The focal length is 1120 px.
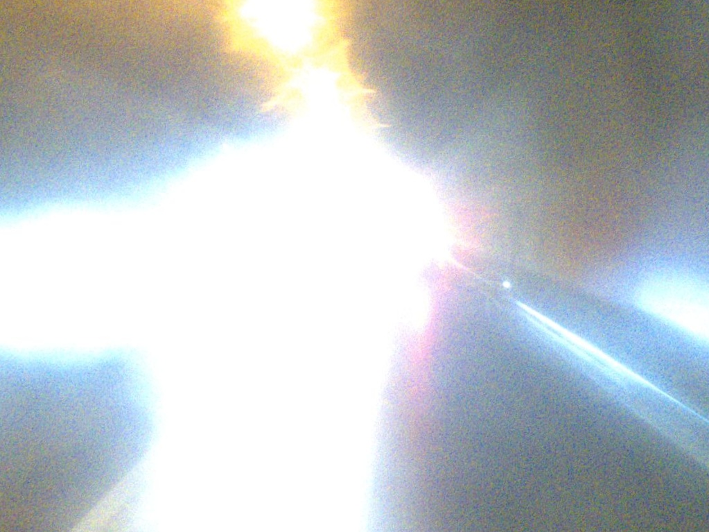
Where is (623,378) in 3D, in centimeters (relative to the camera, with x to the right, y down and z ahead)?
(251, 100, 1037)

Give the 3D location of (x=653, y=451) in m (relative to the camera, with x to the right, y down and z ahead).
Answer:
(1.97, 1.16, 7.31)

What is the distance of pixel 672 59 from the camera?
14.0 metres

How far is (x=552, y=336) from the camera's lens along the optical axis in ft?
46.8

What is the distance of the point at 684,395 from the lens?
9.16 m

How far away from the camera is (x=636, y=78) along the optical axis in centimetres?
1660

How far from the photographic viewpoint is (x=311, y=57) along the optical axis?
82.1ft

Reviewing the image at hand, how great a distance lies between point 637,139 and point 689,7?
3.89 metres

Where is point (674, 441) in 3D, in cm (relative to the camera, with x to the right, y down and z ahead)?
(221, 115, 767)

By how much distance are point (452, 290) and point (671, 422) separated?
17986 millimetres

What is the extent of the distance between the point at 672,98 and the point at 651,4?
1.24m

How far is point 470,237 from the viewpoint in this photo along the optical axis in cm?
2636

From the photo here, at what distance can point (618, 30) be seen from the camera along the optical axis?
1667 centimetres

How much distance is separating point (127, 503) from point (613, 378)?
5.88m

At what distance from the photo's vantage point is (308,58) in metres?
25.0

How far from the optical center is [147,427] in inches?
272

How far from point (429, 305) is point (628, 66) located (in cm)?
1053
